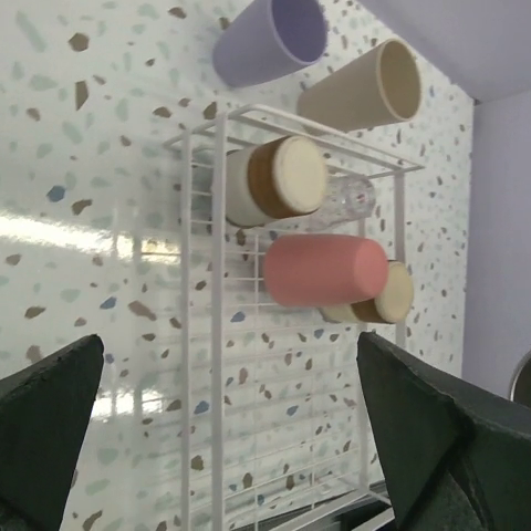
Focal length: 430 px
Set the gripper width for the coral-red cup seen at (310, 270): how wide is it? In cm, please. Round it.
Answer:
7 cm
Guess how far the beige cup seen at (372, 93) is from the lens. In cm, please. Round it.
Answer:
45 cm
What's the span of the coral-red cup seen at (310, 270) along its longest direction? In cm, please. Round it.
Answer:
12 cm
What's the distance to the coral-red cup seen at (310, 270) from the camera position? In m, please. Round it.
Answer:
0.40 m
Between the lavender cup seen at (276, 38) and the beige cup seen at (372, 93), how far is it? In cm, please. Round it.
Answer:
13 cm
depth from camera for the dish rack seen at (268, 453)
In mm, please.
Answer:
506 mm
